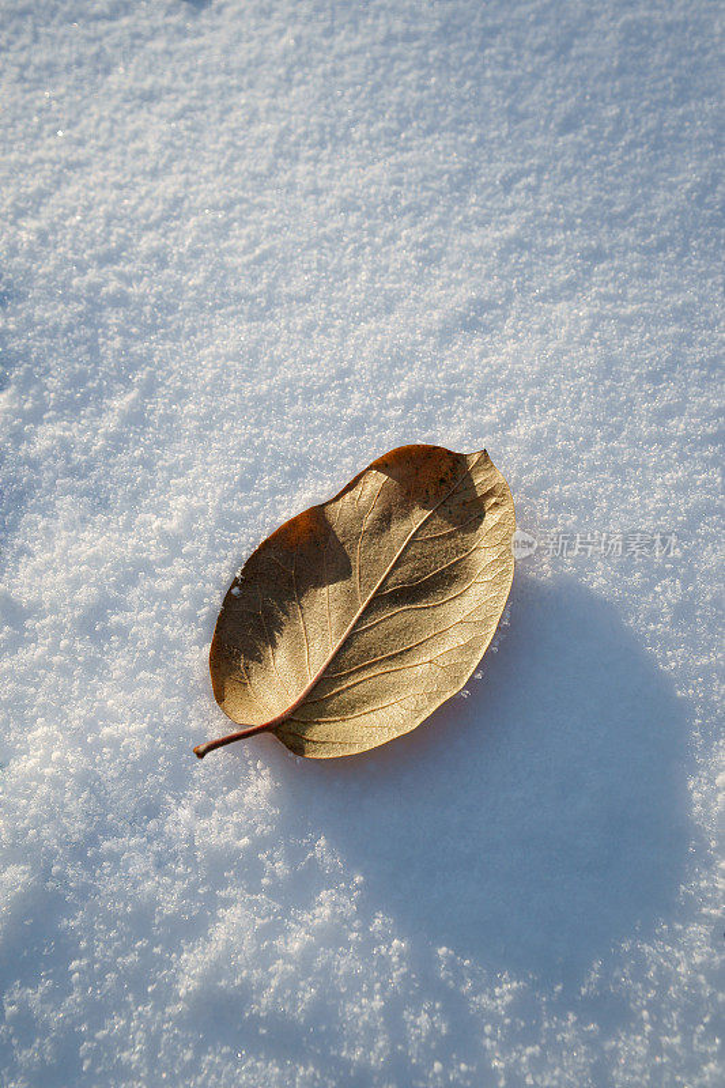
Question: Which one's nearer, point (505, 216) or the dried leaf?
Answer: The dried leaf

Question: Who's farther from the camera here, the leaf stem or point (722, 200)?
Answer: Point (722, 200)

Question: In this picture, how far from the camera is point (618, 457)?
Answer: Around 24.3 centimetres

Question: Camera distance of point (59, 214)?
Answer: Around 27.1 centimetres

Question: How far apart, point to point, are the leaf stem @ (230, 739) and the dried leaf @ (366, 604)?
Answer: Around 4.1 centimetres

